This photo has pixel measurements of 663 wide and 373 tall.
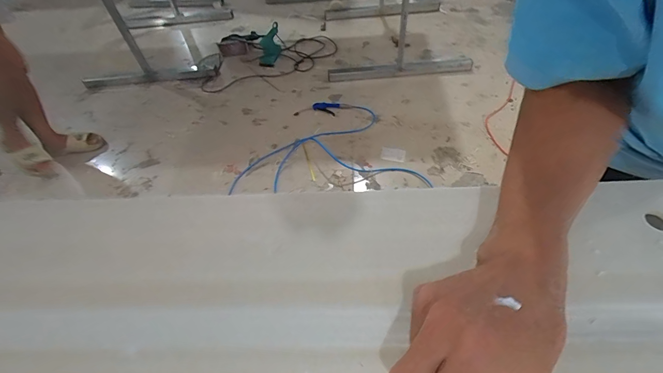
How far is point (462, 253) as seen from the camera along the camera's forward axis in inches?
11.32

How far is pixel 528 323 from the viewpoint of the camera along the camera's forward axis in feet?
0.613

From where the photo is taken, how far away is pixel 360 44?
6.699 feet

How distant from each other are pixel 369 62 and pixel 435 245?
1.812 m

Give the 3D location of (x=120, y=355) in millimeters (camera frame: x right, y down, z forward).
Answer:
(-165, 132, 257)

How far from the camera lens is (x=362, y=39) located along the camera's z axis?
2.081 metres

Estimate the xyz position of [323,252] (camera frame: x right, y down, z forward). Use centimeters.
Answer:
(-0.7, 6.0, 30.1)

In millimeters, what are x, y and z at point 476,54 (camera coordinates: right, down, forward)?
(851, -775, 1931)

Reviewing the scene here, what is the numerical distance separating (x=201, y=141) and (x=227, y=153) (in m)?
0.201

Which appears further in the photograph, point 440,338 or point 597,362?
point 597,362

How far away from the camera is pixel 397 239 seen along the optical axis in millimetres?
303

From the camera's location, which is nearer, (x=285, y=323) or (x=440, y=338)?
(x=440, y=338)

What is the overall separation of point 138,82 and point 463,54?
2.027 meters

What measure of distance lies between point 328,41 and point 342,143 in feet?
2.852

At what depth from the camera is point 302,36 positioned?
6.826 ft

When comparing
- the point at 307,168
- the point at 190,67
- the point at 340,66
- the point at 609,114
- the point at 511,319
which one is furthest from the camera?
the point at 190,67

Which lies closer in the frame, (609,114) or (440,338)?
(440,338)

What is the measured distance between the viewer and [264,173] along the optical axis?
58.79 inches

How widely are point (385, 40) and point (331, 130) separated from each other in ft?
2.824

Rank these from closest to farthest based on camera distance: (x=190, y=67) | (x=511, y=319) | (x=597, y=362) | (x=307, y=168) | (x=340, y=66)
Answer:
1. (x=511, y=319)
2. (x=597, y=362)
3. (x=307, y=168)
4. (x=340, y=66)
5. (x=190, y=67)

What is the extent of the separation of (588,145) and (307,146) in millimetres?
1316

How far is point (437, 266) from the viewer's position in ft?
0.923

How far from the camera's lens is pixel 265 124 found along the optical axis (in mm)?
1722
